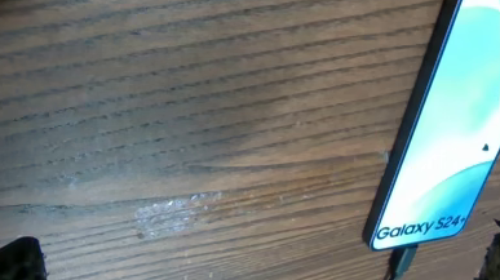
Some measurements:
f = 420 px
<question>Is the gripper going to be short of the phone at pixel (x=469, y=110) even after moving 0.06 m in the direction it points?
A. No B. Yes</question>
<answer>B.</answer>
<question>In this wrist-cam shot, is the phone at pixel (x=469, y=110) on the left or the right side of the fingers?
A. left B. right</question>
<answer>B.</answer>
